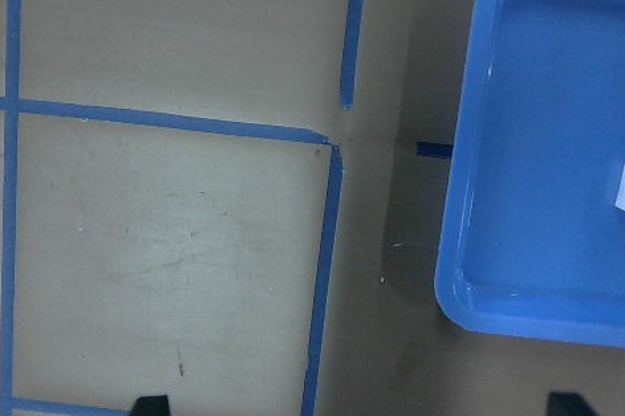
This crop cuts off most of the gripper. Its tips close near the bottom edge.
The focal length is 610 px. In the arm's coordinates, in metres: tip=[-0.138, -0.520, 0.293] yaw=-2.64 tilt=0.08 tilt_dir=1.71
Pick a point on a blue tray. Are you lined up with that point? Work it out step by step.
Blue tray: pixel (600, 57)
Spot straight below the gripper: (342, 185)
Offset right in the picture ≈ 0.181 m
Offset up in the picture ≈ 0.091 m
Picture right, in the arm's axes = (cos(yaw), sin(yaw)) = (cos(-2.64), sin(-2.64)) = (-0.877, -0.481)
Picture up, in the arm's axes = (-sin(yaw), cos(yaw)) = (0.481, -0.877)
Move = offset right × picture right + offset up × picture up = 0.181 × (-0.877, -0.481) + 0.091 × (0.481, -0.877) = (-0.115, -0.167) m
Target = tip + move = (-0.138, -0.520) + (-0.115, -0.167) = (-0.253, -0.687) m
Distance to move = √((-0.115)² + (-0.167)²) = 0.203 m
Lined up (within 0.02 m)? 0.203 ≥ 0.02, so no
